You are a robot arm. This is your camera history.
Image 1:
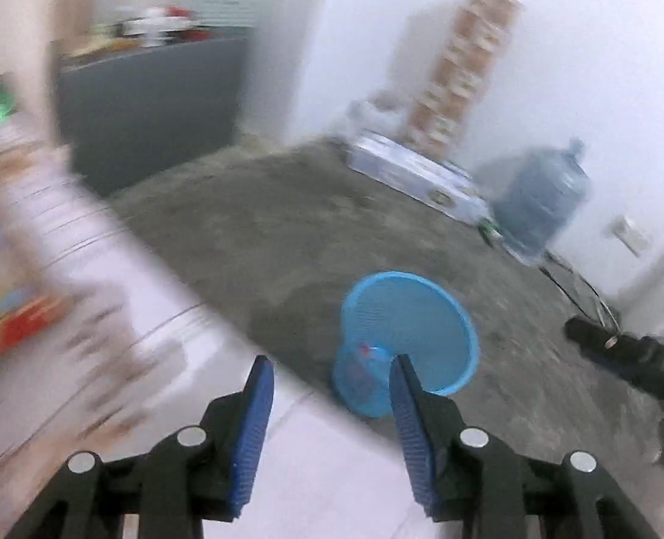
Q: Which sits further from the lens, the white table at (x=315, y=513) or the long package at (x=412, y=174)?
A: The long package.
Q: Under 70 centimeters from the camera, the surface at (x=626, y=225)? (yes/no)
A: No.
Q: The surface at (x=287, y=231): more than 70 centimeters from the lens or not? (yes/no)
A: Yes.
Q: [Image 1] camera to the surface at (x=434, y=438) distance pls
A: 8.1 centimeters.
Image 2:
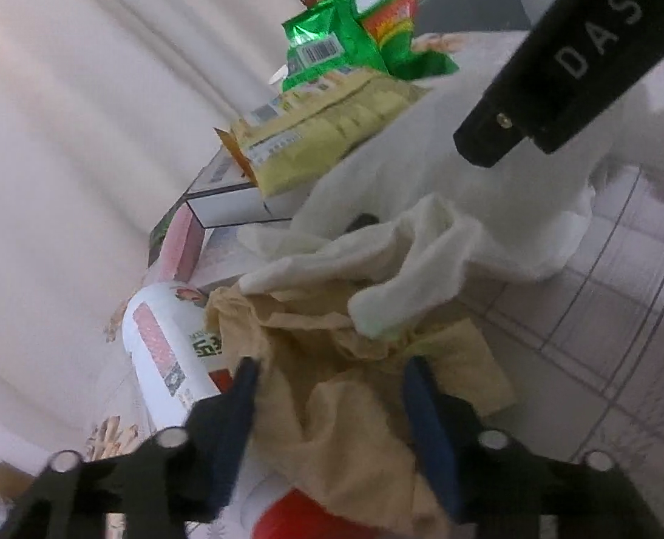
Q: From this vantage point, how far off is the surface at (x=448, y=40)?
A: 31.2 centimeters.
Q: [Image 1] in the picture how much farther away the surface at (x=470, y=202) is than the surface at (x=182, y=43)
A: 45.8 centimeters.
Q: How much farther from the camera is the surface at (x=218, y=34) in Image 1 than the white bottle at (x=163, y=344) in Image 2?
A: 72.5 centimeters.
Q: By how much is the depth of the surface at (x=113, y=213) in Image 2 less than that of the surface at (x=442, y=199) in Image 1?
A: 56.0 centimeters.
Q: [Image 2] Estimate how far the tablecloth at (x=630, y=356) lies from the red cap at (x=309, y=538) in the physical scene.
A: 11.5 centimeters.
